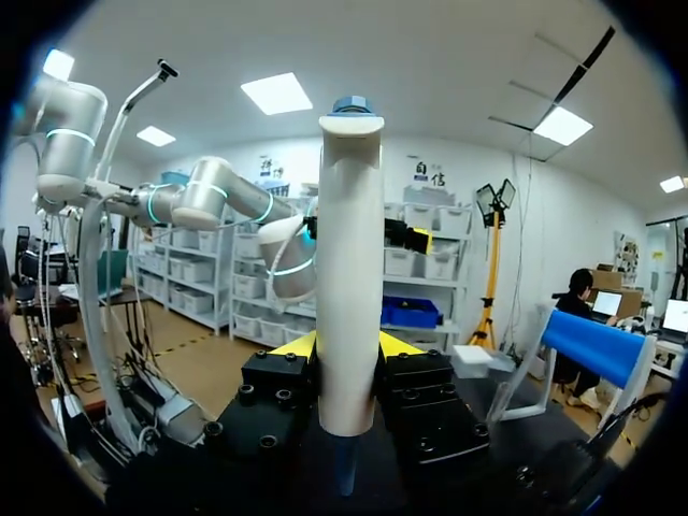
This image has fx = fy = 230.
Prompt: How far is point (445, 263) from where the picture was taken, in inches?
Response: 71.2 in

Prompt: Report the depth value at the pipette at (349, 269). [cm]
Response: 7.5 cm

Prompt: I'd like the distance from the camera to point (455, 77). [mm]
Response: 1336 mm

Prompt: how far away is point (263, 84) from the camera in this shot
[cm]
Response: 162.2 cm

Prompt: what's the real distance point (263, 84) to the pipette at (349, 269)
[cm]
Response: 236.0 cm

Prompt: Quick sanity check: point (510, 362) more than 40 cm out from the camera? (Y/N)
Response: Y

